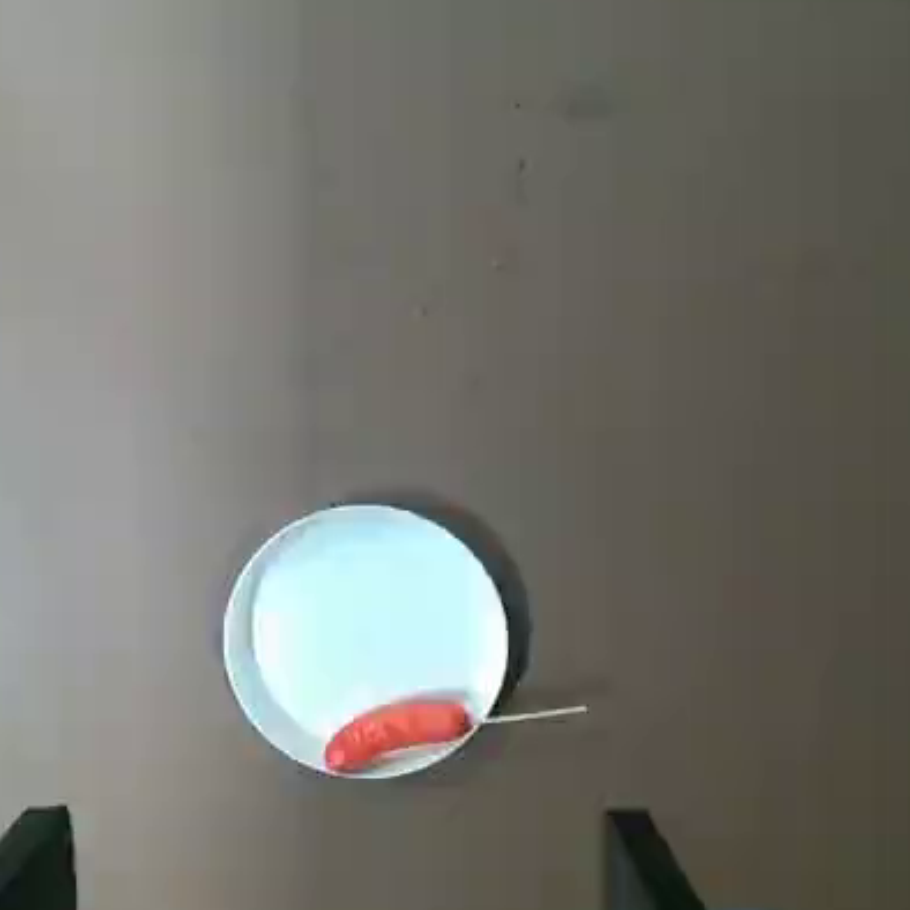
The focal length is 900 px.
* **measured fingertip distance to the plate at (361, 610):** 43 cm
* **fingertip plane to the red sausage at (398, 726):** 41 cm
* **required lateral move for the red sausage at (398, 726):** right
